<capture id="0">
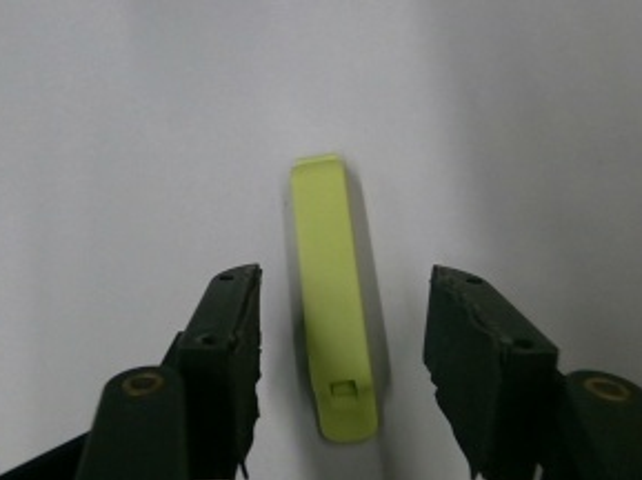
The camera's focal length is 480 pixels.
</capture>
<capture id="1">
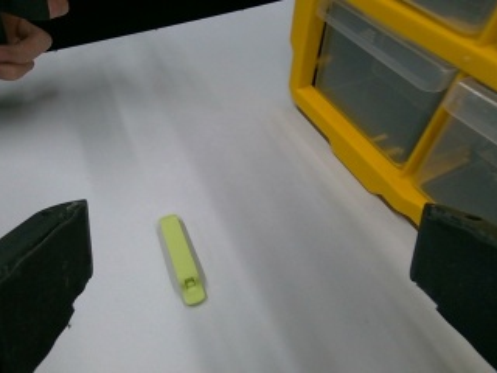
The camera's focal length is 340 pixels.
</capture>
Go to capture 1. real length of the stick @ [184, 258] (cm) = 6.2
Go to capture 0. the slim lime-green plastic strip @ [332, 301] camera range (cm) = 11.0
